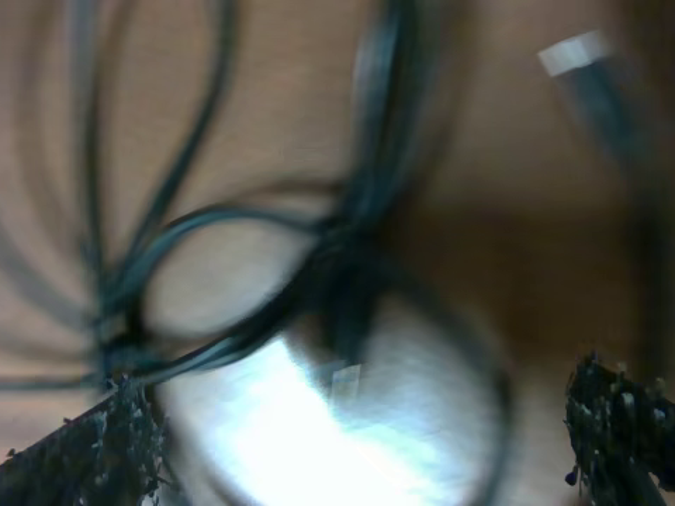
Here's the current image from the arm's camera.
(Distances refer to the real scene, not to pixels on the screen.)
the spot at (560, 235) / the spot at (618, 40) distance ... 5.0 cm
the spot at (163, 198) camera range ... 14.4 cm
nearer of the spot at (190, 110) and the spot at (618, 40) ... the spot at (618, 40)
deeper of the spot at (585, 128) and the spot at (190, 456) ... the spot at (190, 456)
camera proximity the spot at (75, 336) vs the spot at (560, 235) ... the spot at (560, 235)
